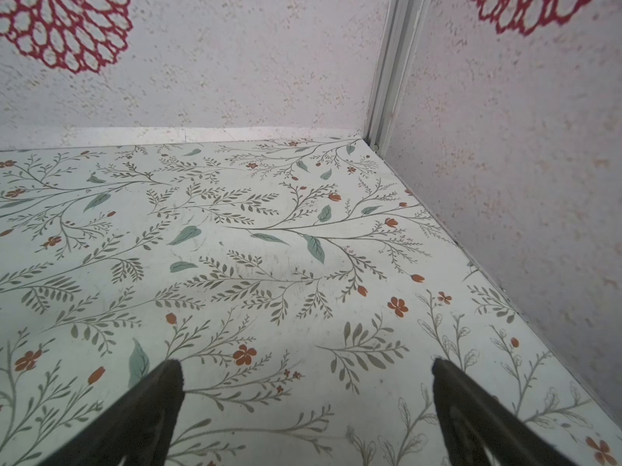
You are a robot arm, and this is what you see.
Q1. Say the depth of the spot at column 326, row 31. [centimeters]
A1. 39.3

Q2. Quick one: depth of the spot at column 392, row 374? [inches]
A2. 7.2

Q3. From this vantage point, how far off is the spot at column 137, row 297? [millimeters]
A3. 208

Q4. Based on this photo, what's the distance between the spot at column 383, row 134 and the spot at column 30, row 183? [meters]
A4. 0.511

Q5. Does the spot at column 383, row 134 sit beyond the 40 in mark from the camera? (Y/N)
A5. N

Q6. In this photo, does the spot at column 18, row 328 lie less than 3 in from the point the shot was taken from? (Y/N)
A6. N

